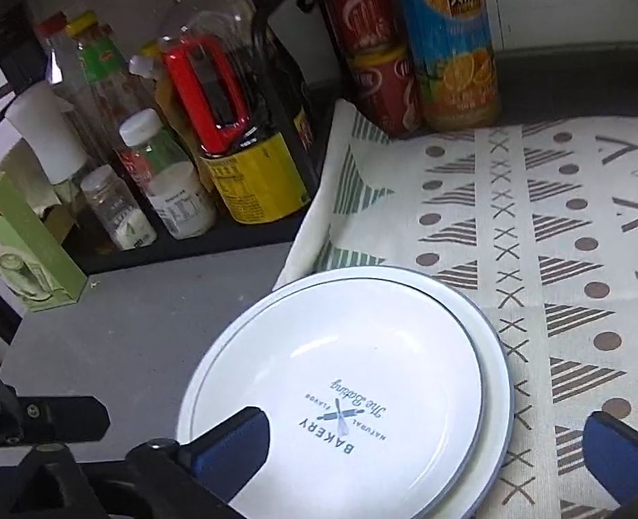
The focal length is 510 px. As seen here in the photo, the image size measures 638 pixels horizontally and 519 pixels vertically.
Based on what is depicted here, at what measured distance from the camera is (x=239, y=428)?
0.119 meters

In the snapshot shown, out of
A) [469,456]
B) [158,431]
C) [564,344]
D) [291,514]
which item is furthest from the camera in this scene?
[158,431]

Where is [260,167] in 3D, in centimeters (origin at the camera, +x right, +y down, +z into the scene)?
(-4.9, -7.4, 40.7)

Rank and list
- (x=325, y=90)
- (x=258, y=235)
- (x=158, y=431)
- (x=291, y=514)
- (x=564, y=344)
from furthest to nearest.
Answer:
(x=325, y=90) → (x=258, y=235) → (x=158, y=431) → (x=564, y=344) → (x=291, y=514)

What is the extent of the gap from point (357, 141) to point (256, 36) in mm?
158

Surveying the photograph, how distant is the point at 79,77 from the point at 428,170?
15.71 inches

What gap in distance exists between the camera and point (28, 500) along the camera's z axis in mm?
73

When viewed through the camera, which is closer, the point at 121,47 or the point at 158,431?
the point at 158,431

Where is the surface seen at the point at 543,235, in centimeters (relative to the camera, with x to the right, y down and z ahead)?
(16.7, -1.9, 35.6)

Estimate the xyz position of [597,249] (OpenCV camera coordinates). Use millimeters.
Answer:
(199, -9, 330)

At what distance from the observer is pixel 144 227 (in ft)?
1.691

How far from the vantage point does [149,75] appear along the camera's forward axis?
416 millimetres

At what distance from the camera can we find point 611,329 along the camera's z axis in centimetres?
27.8

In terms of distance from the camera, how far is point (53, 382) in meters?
0.452

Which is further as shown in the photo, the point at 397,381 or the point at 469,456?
the point at 397,381

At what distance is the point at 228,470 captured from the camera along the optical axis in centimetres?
11.3

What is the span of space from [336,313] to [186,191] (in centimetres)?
21.7

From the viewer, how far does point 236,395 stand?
32.0cm

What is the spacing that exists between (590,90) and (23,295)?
0.665 meters

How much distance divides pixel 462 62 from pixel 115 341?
0.409 m

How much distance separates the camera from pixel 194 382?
0.317 metres

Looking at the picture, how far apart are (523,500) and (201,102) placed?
346 mm

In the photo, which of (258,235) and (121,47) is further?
(121,47)
